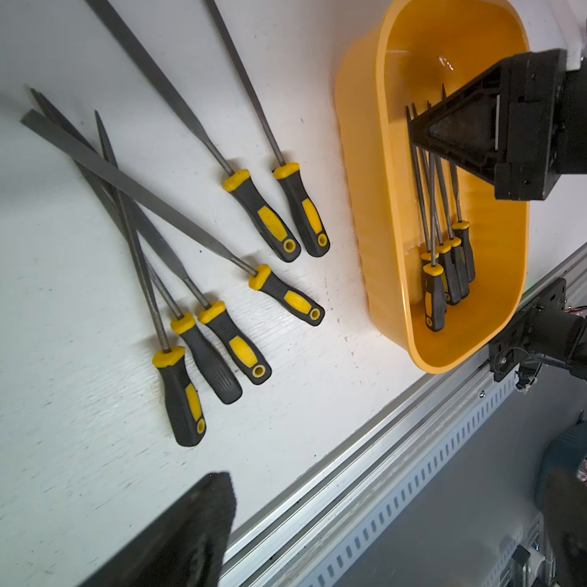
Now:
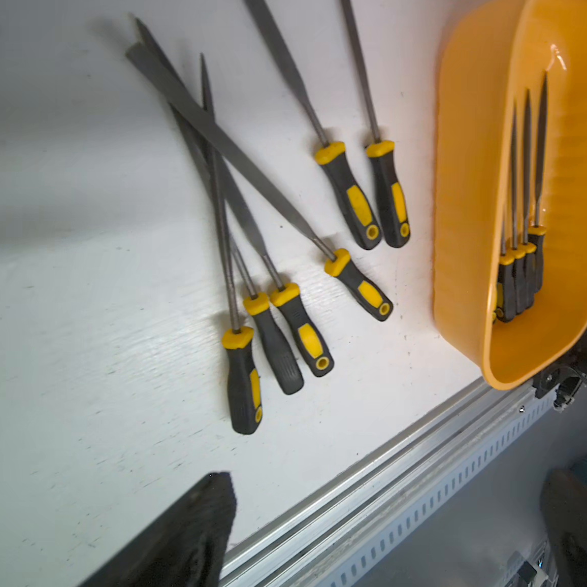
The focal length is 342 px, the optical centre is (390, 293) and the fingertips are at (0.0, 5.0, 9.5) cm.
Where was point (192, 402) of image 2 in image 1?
[134, 422]
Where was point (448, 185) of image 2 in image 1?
[358, 194]
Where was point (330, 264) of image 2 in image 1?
[252, 279]
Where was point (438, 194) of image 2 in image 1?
[353, 204]
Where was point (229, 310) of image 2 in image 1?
[157, 332]
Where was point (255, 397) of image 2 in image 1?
[194, 410]
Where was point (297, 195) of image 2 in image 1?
[212, 221]
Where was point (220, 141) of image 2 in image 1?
[124, 183]
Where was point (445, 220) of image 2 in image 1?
[362, 226]
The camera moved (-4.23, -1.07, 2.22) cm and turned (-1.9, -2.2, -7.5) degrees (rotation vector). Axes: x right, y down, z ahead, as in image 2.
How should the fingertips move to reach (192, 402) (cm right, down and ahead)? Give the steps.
Same point in image 1: (134, 422)
Lens distortion: small
Without the rotation = (134, 422) rotated by (1.9, 2.2, 7.5) degrees = (143, 374)
Disparity in x = 143 - 192 = -49 px
Pixels from centre = 143 - 390 = -247 px
Depth = (focal length * move right - pixels from centre * move ahead) / disparity = (342 * (-4.23) - (-247) * 2.22) / (-49) = (-1446.66 - (-548.34)) / (-49) = -898.32 / (-49) = 18.3 cm
Right of the camera ≈ -10.6 cm
Down from the camera ≈ 5.5 cm
From the fingertips = (right, down, depth) - fingertips = (-10.6, 5.5, 18.3) - (0.0, 5.0, 9.5) = (-10.6, 0.5, 8.8) cm
Between the fingers? no
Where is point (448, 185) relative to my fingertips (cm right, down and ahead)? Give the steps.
Same point in image 1: (358, 194)
Lens distortion: small
Without the rotation = (358, 194) rotated by (1.9, 2.2, 7.5) degrees = (385, 179)
Disparity in x = 385 - 448 = -63 px
Pixels from centre = 385 - 390 = -5 px
Depth = (focal length * move right - pixels from centre * move ahead) / disparity = (342 * (-4.23) - (-5) * 2.22) / (-63) = (-1446.66 - (-11.1)) / (-63) = -1435.56 / (-63) = 22.8 cm
Right of the camera ≈ 3.9 cm
Down from the camera ≈ -6.8 cm
From the fingertips = (right, down, depth) - fingertips = (3.9, -6.8, 22.8) - (0.0, 5.0, 9.5) = (3.9, -11.8, 13.3) cm
Between the fingers? no
